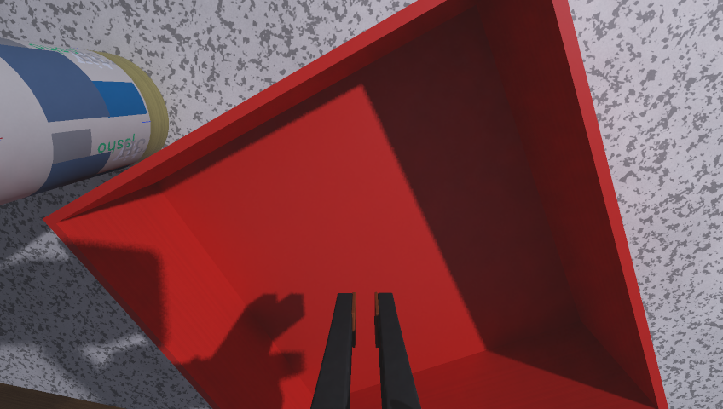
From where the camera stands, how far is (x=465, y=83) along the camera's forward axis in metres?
0.156

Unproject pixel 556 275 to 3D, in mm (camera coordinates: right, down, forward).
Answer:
(122, 45, 191)

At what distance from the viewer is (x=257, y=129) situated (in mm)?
170

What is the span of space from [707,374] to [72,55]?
0.420m

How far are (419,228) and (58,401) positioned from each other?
182.2 cm

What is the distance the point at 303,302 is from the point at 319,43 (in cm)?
16.0

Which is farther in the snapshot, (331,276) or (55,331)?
(55,331)

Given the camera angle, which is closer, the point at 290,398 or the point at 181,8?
the point at 181,8

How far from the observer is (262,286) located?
0.679ft

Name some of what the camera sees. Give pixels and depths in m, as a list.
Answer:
- bin [399,206]: 0.181 m

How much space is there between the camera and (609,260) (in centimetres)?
12.8

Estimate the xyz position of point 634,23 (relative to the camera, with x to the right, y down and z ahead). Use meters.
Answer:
(0.130, -0.086, 0.145)

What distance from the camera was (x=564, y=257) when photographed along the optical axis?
0.178 meters

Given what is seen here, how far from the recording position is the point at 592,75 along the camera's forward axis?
0.505 feet

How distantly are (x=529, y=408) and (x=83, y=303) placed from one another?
30.8cm

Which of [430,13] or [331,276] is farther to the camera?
[331,276]

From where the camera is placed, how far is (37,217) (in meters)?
0.202

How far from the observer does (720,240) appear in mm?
180
